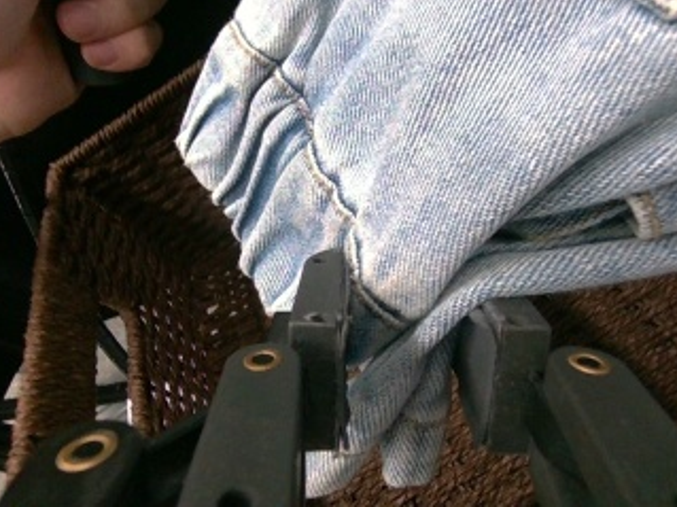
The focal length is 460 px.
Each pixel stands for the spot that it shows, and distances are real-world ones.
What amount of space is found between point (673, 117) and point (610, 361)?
4.0 centimetres

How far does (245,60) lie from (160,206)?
7.65 inches

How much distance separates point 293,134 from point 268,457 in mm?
99

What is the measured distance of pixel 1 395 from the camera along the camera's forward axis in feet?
3.900

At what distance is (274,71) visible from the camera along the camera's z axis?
0.130 meters

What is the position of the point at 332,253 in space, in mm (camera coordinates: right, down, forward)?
(-1, 0, 102)

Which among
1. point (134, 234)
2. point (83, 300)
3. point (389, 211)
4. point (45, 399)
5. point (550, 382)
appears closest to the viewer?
point (550, 382)

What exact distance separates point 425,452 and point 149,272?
234 millimetres

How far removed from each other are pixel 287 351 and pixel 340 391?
0.042 ft

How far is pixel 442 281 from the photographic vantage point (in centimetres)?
8.6

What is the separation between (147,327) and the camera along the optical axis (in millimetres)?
249

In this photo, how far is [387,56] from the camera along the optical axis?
0.094m

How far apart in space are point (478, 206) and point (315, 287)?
33 millimetres

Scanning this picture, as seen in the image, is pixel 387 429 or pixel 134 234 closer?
pixel 387 429

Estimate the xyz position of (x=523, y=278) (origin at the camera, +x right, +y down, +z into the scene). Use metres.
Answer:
(0.033, 0.005, 0.082)

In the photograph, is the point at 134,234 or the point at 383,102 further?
the point at 134,234

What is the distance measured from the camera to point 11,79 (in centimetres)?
17.9

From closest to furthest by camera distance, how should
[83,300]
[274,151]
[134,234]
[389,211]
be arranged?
[389,211] → [274,151] → [83,300] → [134,234]

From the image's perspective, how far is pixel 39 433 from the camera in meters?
0.160

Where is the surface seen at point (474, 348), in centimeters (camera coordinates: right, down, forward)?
(2.5, 1.7, 8.3)

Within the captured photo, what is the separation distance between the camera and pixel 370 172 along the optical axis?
98 mm

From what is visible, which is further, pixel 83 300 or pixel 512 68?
pixel 83 300

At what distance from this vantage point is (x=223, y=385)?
6.4 centimetres
